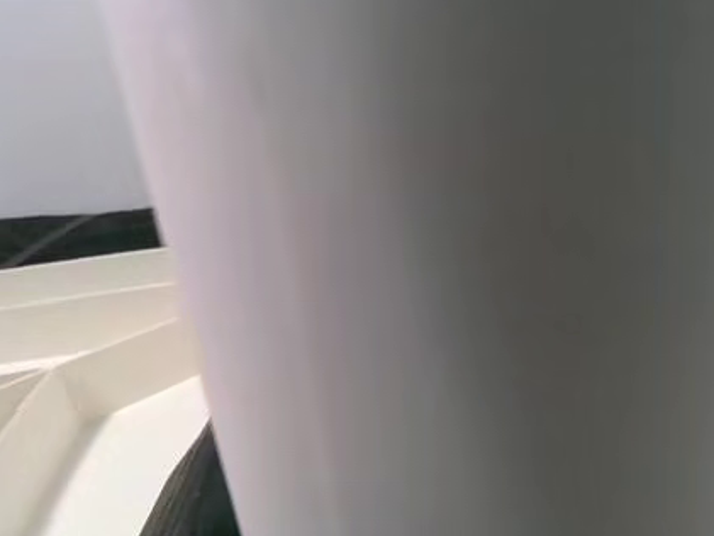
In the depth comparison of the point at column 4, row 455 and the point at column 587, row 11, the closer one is the point at column 587, row 11.
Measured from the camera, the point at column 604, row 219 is 4 cm away.
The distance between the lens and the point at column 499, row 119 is 4 cm.
